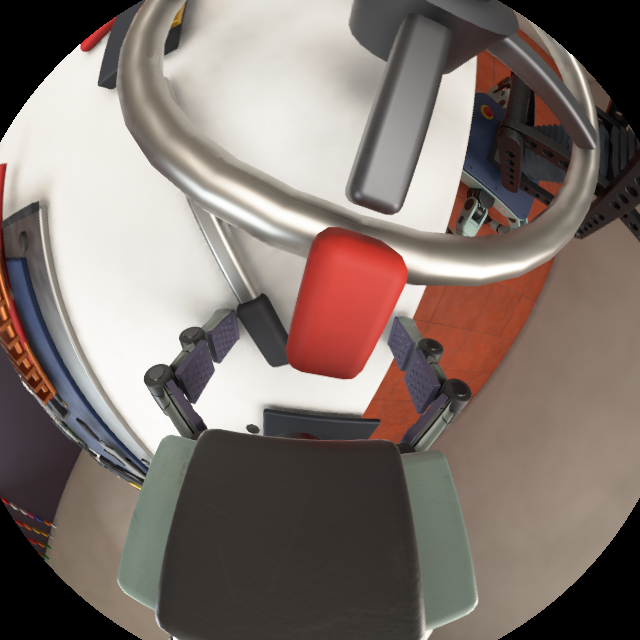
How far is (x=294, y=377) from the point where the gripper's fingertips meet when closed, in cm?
4.9

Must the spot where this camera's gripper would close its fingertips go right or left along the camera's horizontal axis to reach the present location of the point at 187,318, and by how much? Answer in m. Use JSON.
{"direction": "left", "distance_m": 0.087}

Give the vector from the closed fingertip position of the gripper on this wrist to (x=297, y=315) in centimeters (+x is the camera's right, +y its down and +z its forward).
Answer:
(0.1, -0.4, -9.5)

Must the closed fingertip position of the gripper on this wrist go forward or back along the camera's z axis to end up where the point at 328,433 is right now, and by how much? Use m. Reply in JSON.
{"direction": "forward", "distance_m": 0.054}

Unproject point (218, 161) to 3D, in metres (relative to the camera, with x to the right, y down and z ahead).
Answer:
(-0.023, -0.035, 0.037)

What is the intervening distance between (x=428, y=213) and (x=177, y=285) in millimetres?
157

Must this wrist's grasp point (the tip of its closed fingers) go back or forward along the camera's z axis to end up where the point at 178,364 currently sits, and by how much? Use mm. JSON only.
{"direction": "back", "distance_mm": 52}

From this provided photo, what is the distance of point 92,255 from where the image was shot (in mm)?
103

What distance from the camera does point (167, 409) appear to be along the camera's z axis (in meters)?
0.070

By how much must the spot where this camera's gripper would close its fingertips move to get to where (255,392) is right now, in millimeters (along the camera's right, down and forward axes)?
(-49, 58, 34)

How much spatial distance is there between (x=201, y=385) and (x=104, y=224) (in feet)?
0.454

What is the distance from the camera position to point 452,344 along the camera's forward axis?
107.5 cm

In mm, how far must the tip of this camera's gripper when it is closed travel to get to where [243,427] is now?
151

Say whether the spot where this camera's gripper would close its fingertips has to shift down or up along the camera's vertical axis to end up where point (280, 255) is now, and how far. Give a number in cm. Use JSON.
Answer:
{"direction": "up", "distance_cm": 3.8}

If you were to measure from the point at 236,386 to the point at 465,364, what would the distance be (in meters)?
1.422

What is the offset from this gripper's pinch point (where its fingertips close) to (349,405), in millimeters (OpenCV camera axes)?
(31, 72, 43)

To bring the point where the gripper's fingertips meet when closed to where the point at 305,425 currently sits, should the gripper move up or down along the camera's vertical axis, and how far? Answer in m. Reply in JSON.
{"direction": "down", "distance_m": 0.093}

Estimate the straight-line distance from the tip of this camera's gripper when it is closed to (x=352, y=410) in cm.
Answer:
9.8

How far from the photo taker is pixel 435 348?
105 millimetres

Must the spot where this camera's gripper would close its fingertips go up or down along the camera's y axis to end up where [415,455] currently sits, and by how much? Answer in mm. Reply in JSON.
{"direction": "down", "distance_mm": 31}
